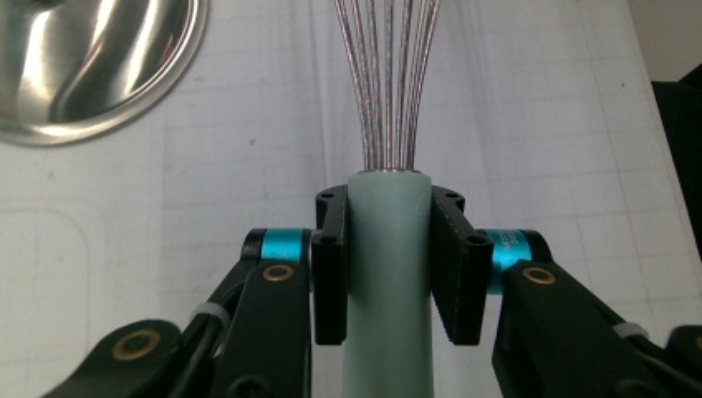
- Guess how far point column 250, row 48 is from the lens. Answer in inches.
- Around 7.3in.
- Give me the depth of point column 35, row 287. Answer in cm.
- Estimated at 16.1cm.
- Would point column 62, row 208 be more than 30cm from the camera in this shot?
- no
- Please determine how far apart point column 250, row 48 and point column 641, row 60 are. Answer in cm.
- Best guess: 20.0cm.
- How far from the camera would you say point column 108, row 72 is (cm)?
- The depth is 17.7cm.
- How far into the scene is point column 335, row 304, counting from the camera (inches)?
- Approximately 2.7in.
